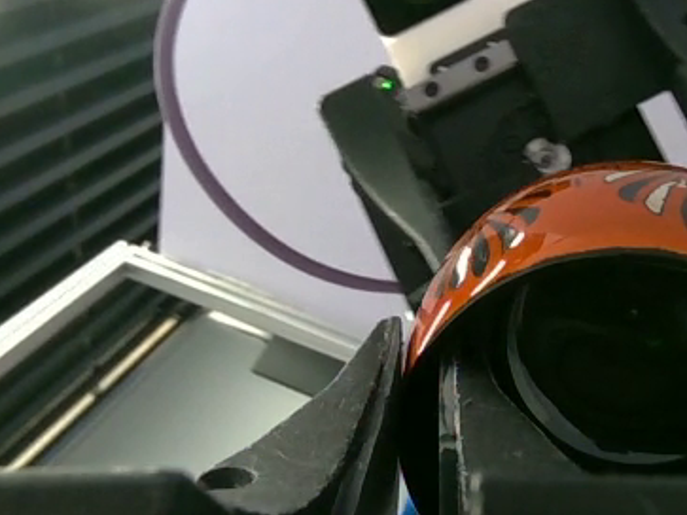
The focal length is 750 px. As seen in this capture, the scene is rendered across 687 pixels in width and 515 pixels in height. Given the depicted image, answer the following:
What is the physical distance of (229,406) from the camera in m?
3.189

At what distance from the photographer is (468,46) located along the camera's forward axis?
0.269m

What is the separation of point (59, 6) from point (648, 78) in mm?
2636

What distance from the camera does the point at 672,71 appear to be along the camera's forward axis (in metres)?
0.222

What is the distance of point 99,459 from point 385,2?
2.986 m

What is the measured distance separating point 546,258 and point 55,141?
9.540ft

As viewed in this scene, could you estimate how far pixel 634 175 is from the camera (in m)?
0.120

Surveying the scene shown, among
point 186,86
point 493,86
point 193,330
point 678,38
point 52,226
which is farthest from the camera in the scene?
point 193,330

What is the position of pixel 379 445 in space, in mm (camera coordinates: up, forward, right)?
(-21, 85, 4)

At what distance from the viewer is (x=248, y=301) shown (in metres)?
0.983

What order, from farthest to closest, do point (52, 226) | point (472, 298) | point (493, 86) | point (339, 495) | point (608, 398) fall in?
1. point (52, 226)
2. point (493, 86)
3. point (608, 398)
4. point (472, 298)
5. point (339, 495)

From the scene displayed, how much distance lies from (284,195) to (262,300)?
16.2cm

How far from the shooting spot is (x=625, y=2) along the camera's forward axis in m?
0.246

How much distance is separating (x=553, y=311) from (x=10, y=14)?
2.625 metres

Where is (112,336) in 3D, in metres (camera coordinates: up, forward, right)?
(-0.325, 3.245, -0.942)

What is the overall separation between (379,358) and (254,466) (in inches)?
1.69

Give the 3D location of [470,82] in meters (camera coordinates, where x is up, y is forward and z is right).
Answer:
(0.063, 0.264, 0.046)

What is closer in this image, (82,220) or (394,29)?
(394,29)

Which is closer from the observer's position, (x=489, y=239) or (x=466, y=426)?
(x=466, y=426)

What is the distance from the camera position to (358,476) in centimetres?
7.6

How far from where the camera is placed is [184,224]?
990mm

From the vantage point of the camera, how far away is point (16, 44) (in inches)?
96.36

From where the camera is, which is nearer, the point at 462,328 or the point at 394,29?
the point at 462,328
